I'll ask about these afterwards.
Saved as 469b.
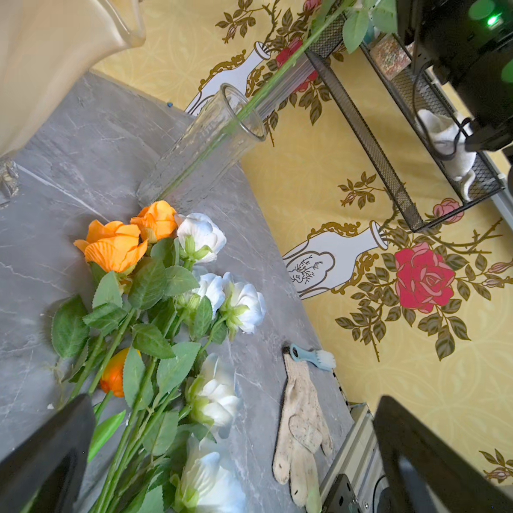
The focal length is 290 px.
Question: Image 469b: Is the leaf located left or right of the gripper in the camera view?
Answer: left

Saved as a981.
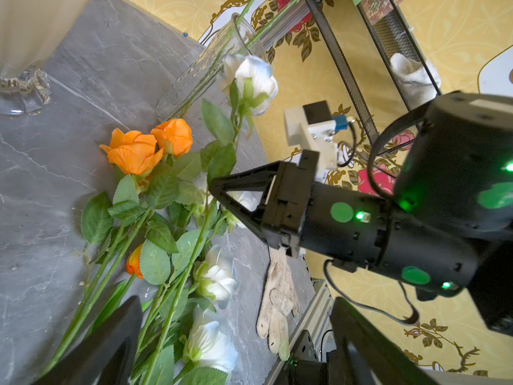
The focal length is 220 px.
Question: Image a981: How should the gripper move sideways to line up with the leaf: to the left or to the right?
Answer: left

